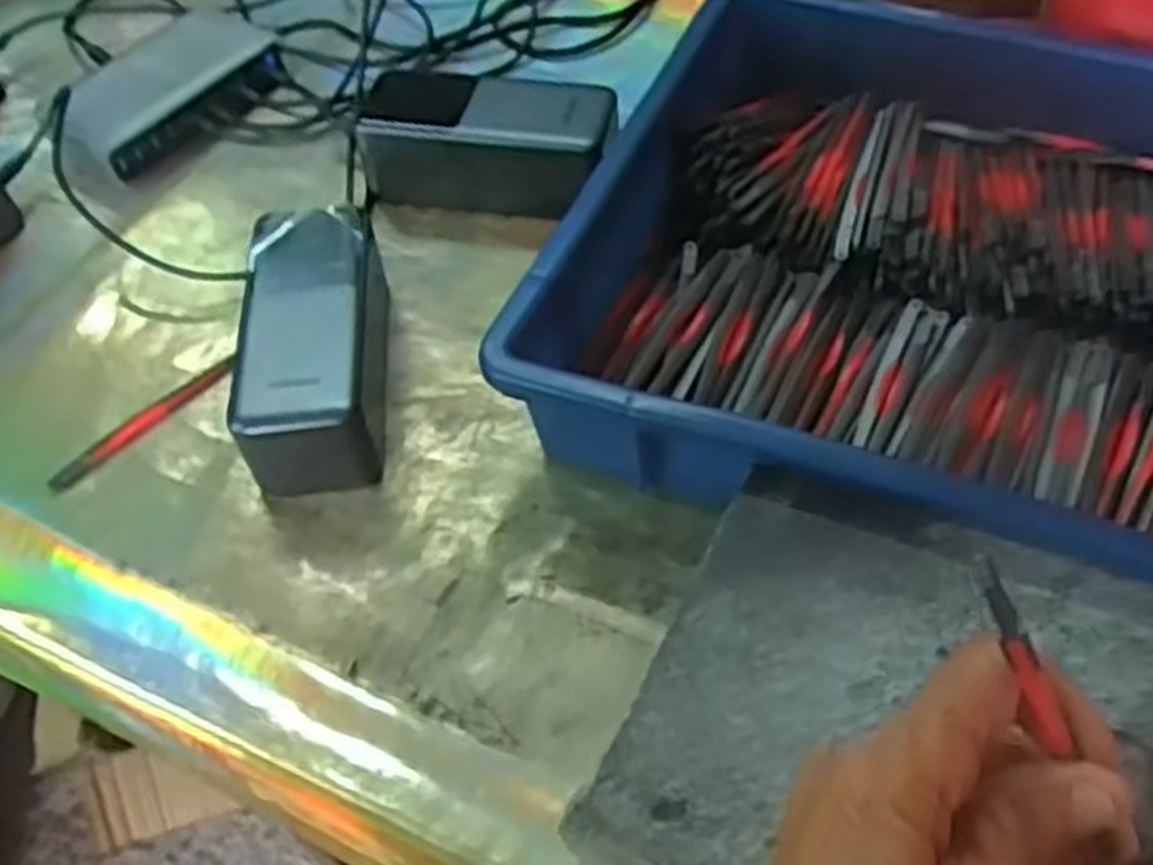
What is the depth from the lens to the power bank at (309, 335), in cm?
49.7
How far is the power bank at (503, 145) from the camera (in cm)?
57.4
